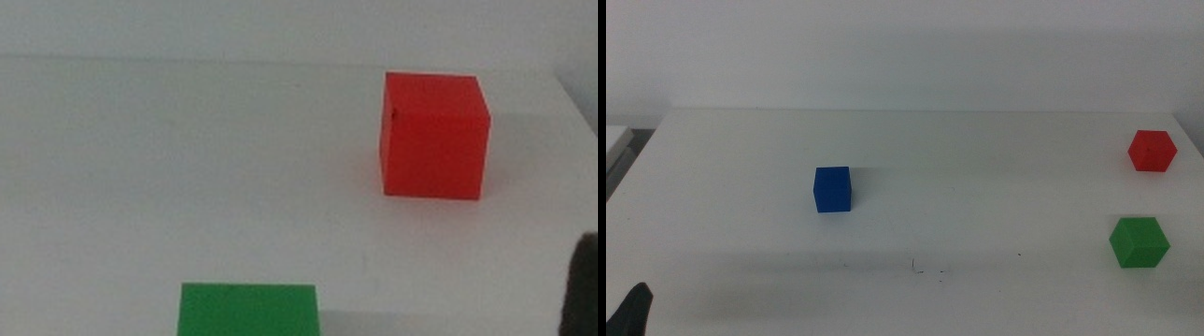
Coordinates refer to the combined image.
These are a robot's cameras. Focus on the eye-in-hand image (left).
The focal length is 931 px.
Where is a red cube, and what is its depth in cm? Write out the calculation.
Position in the image: (434, 137)
Edges: (432, 196), (439, 75)
Size in the image = sqrt((439 - 432)^2 + (196 - 75)^2) = 121 px
Physical size ≈ 6.6 cm
Distance = focal length * physical size / size in the image = 931 * 6.6 / 121 = 50.8 cm
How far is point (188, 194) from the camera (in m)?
0.484
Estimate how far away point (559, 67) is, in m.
0.655
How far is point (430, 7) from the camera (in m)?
0.639
